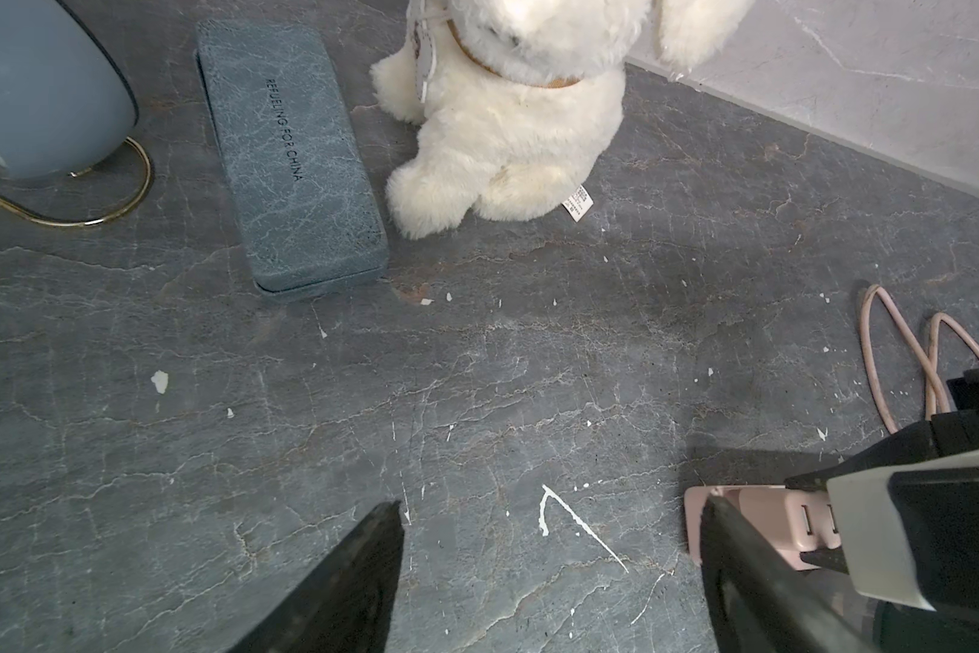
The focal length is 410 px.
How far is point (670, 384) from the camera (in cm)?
29.7
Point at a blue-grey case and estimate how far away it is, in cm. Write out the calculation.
Position in the image: (295, 172)
Edge pixels: (257, 22), (328, 290)
Apparent size = √((328 - 257)² + (290 - 22)²) = 277 px
Real size ≈ 16.2 cm
Distance from the camera = focal length × real size / apparent size = 410 × 16.2 / 277 = 24.0 cm
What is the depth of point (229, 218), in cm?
23.3
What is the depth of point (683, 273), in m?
0.340
